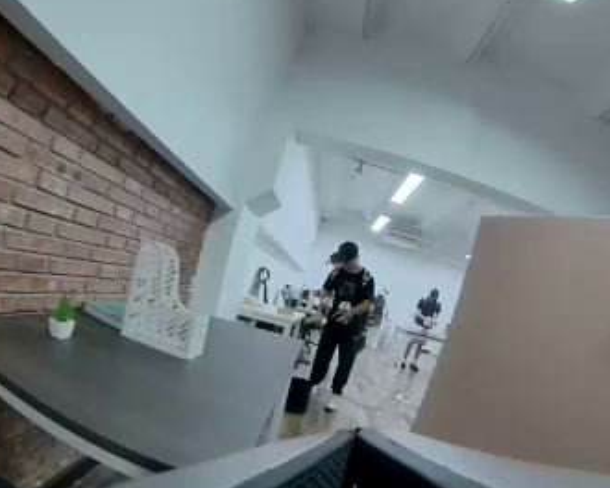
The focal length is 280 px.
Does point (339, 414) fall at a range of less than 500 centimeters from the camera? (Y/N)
Y
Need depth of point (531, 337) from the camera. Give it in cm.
17.0 centimeters from the camera.
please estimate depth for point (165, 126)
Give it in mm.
Point (165, 126) sits about 1022 millimeters away.
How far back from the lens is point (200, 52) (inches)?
Somewhere near 41.8 inches.
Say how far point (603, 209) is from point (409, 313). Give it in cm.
roughly 350.7 centimeters
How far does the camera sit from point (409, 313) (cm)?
The depth is 468.0 centimeters.
